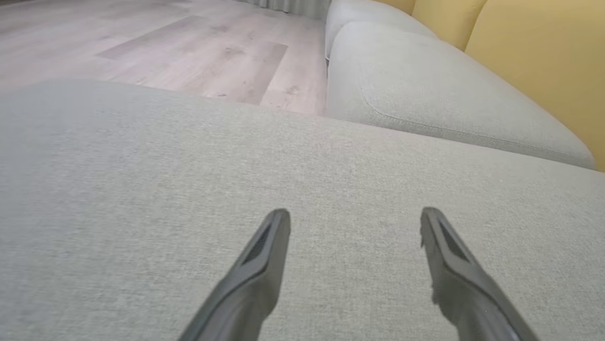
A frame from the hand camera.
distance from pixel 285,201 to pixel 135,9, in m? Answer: 2.654 m
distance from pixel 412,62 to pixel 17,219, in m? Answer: 0.850 m
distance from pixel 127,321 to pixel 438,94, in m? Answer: 0.669 m
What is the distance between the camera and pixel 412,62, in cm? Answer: 85.7 cm
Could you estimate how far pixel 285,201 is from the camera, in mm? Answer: 258 mm
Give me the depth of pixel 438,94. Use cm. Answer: 67.2 cm
